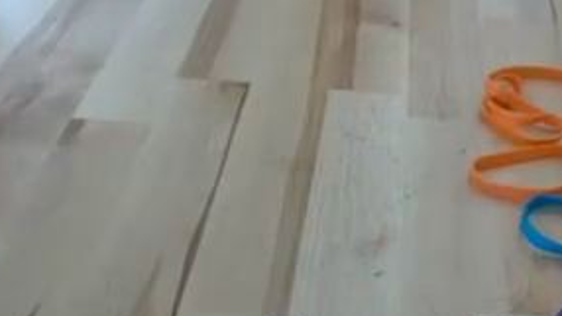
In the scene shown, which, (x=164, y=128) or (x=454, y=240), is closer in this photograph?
(x=454, y=240)

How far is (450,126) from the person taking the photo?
333 millimetres

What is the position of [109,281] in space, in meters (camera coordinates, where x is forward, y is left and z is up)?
(0.263, 0.070, -0.051)

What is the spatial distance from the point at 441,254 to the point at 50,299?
0.533 ft

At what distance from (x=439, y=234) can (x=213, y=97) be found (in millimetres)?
151

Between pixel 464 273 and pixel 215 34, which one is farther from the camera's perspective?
pixel 215 34

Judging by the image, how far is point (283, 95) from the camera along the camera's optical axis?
35.7 centimetres

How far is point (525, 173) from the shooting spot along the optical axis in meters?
0.303

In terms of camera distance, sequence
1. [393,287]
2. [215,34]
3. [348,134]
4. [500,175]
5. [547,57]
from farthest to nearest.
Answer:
[215,34]
[547,57]
[348,134]
[500,175]
[393,287]

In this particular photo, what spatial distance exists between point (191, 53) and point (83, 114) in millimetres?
77

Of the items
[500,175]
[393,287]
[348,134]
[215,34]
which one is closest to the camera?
[393,287]

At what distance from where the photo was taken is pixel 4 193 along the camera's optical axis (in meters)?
0.306

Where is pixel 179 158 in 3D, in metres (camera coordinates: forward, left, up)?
(0.321, 0.049, -0.001)

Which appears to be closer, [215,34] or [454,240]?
[454,240]

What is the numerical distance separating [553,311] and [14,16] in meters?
0.369

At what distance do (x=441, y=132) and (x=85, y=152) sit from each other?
0.180m

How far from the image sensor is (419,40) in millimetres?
398

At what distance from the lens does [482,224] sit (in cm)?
27.9

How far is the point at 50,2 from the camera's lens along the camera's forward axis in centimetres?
44.6

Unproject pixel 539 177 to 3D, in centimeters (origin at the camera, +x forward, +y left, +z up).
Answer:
(30.0, -12.5, -0.9)

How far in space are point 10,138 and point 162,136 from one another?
77 millimetres

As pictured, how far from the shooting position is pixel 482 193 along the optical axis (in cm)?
29.4

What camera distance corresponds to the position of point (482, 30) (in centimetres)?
40.5
